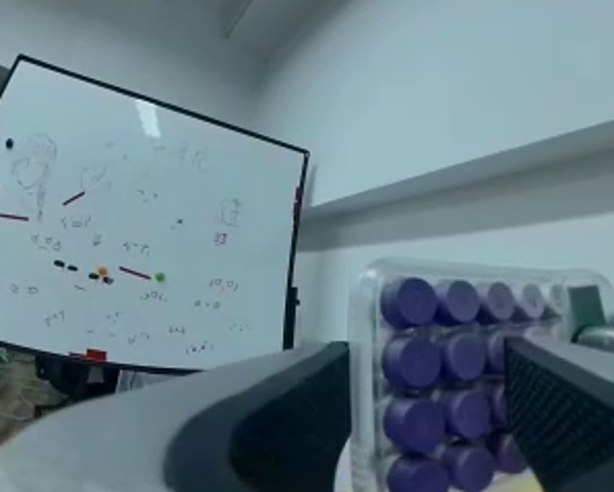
Q: What's the camera depth reading for point x=586, y=218? No need to be exact. Write numbers in words.
A: Fifty-one centimetres
Q: Which is nearer in depth, point x=164, y=180 or point x=321, y=94?
A: Point x=164, y=180
Q: Which is the closer of the two, point x=199, y=342 or point x=315, y=137?
A: Point x=199, y=342
Q: Which object has the greater depth, point x=288, y=50 or point x=383, y=69?
A: Point x=288, y=50
